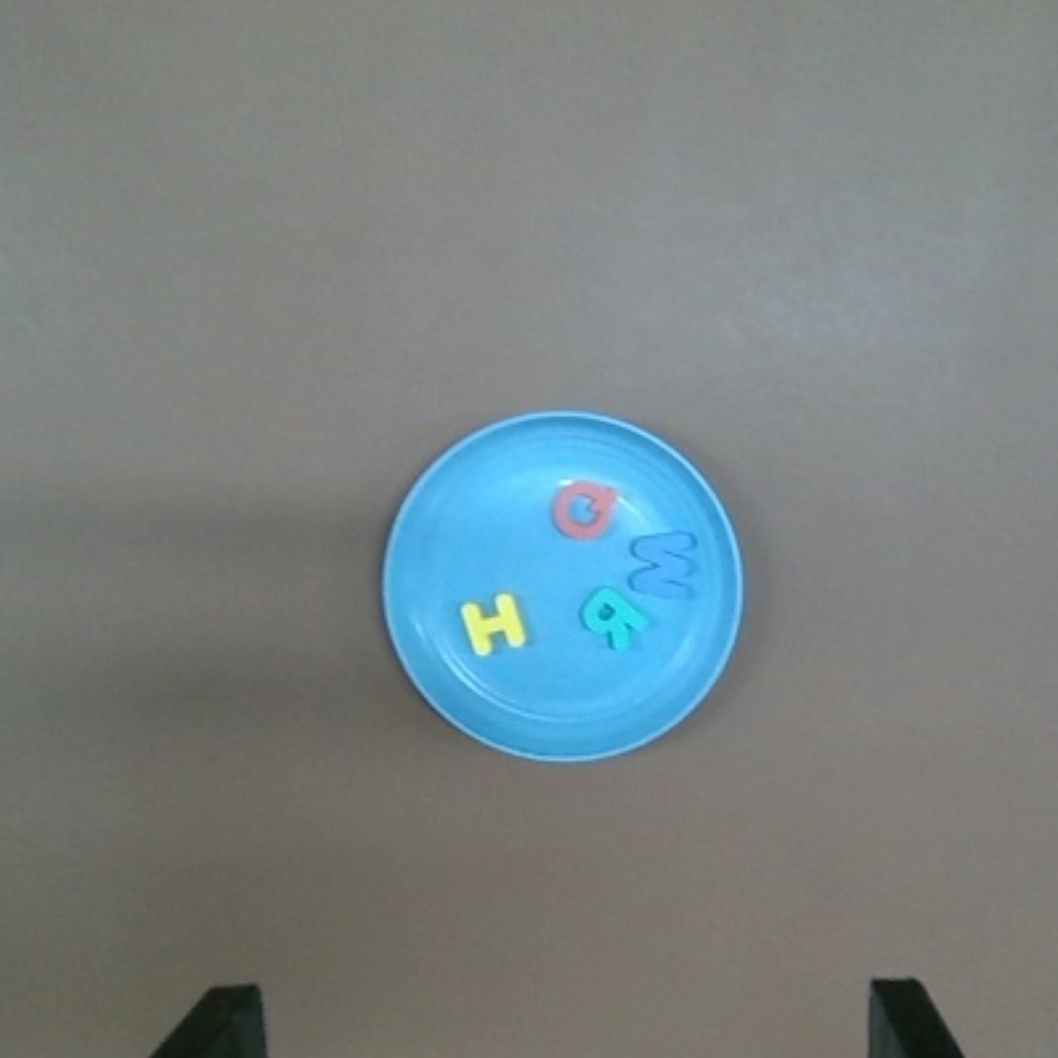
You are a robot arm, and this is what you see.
(1) I'd like to know the width of the blue plate seen at (449,674).
Solution: 20.0 cm
(2) What's the depth of the blue plate seen at (449,674) in this frame?
Solution: 58.9 cm
